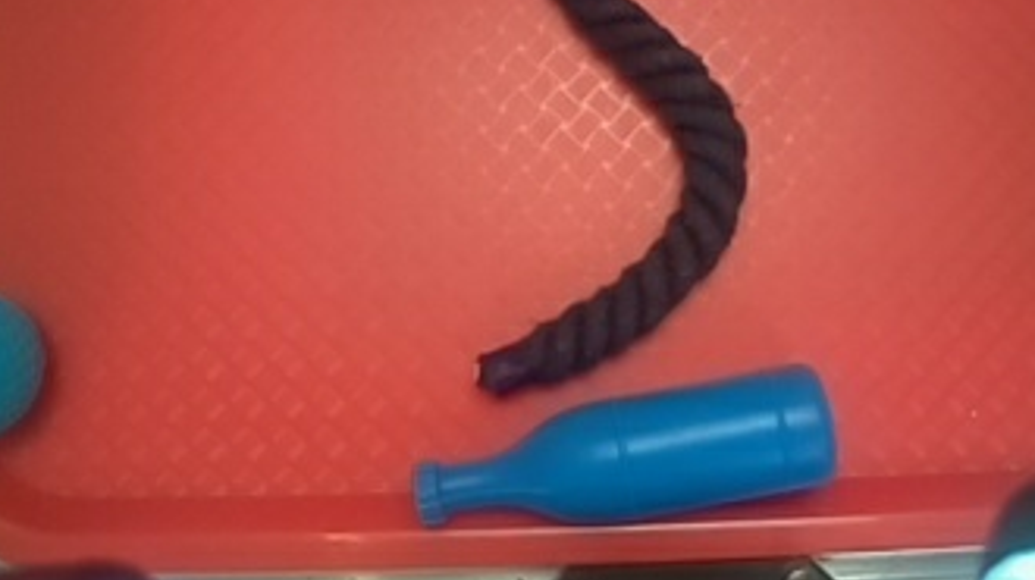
1. the depth at the bright blue bowling-pin toy at x=644, y=449?
Maybe 268 mm.
2. How wide does the bright blue bowling-pin toy at x=644, y=449 measure?
Around 32 mm, I'd say.
3. Give me a length estimate for the bright blue bowling-pin toy at x=644, y=449.
Looks like 111 mm.
